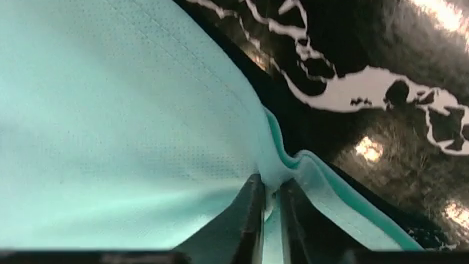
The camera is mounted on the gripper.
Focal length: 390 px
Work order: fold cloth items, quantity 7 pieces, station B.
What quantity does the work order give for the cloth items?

The work order gives a quantity of 7 pieces.

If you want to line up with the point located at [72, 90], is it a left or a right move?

left

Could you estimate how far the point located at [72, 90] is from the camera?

13.7 cm

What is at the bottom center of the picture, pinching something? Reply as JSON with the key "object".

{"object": "gripper"}

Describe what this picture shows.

A dark gripper pinches the edge of a light teal piece of fabric lying on a shiny dark surface with white, vein-like markings.

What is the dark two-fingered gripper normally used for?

It is used for grasping and holding objects.

